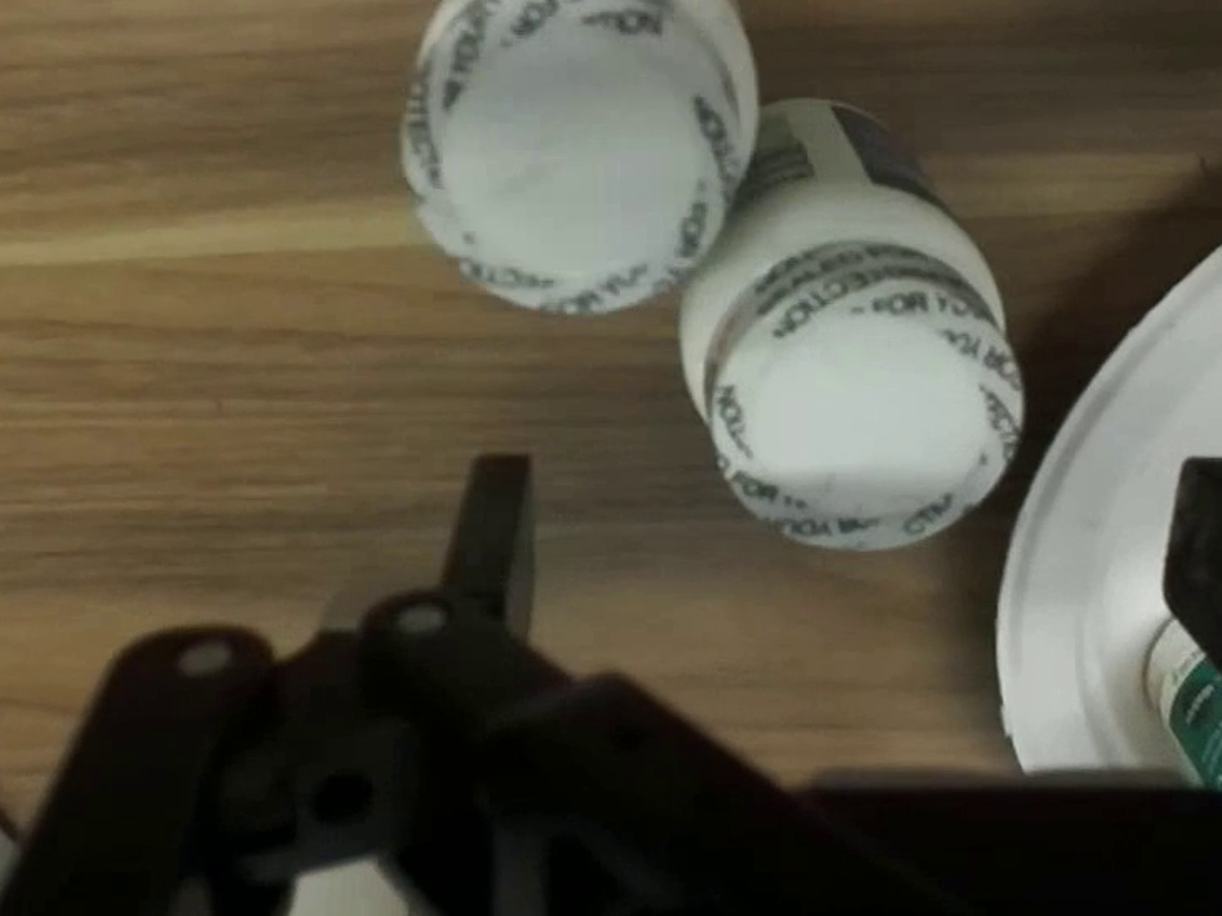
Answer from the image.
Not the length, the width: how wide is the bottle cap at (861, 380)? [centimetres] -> Close to 4 centimetres.
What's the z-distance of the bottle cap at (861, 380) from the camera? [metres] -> It's about 0.15 metres away.
